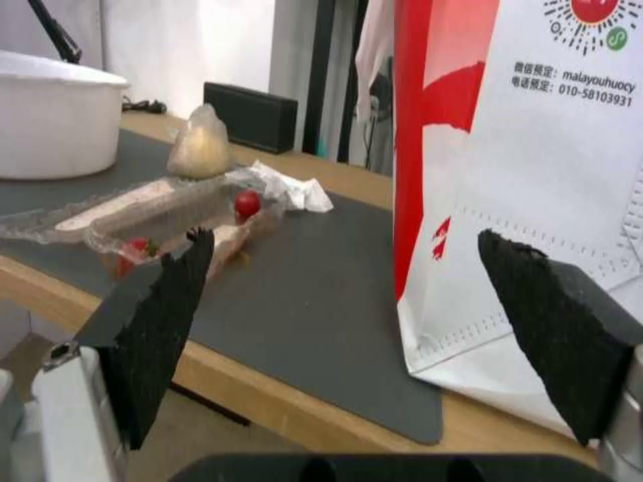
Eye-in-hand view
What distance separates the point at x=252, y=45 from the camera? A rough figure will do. 34 inches.
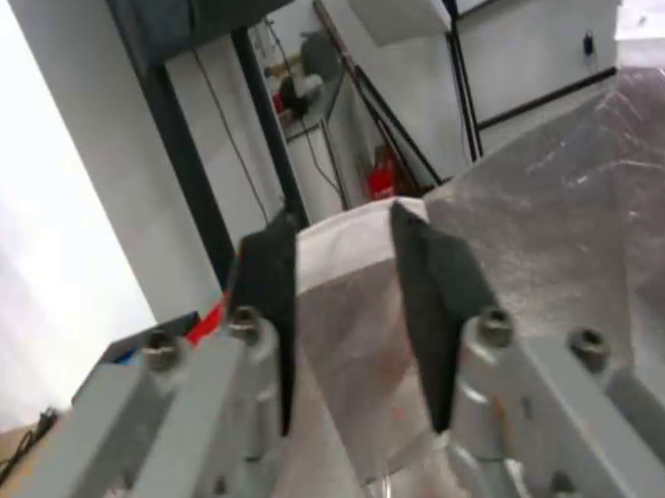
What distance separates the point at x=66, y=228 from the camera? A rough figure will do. 28 inches.
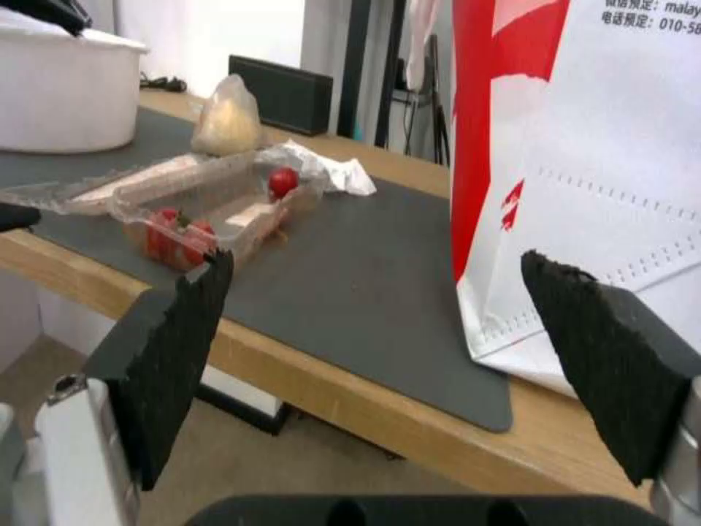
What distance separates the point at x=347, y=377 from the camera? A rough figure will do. 8 inches.
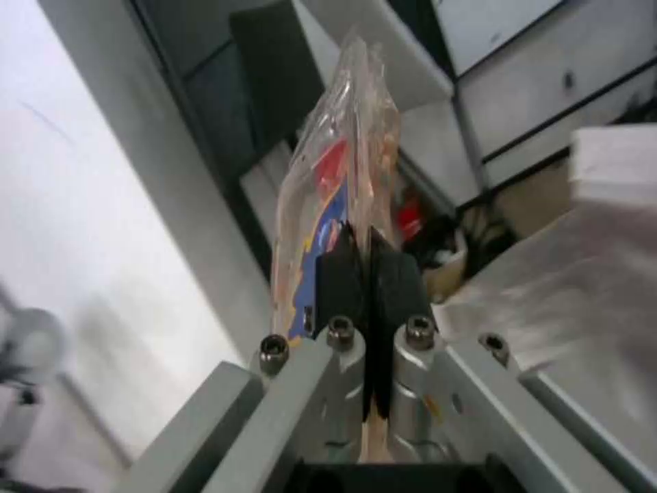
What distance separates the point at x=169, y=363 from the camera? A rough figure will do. 34 inches.
